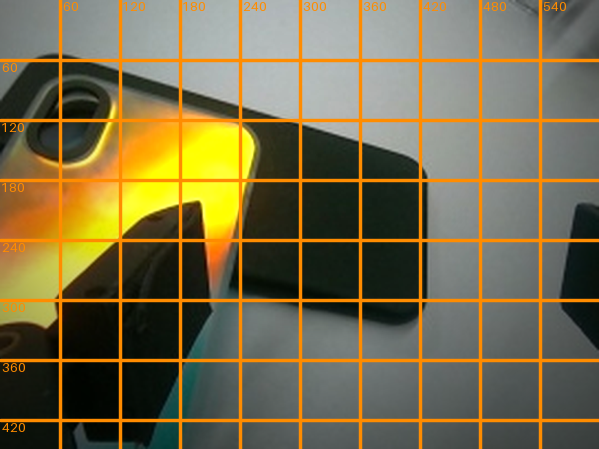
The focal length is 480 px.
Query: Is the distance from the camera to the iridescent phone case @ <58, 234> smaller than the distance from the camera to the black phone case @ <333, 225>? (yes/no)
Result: yes
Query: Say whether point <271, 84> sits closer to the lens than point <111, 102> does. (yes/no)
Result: no
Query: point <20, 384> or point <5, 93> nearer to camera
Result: point <20, 384>
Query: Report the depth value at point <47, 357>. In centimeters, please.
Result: 6.6 centimeters
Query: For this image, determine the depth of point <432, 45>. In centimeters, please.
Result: 27.0 centimeters
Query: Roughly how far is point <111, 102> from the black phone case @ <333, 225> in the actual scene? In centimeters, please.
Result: 8.7 centimeters
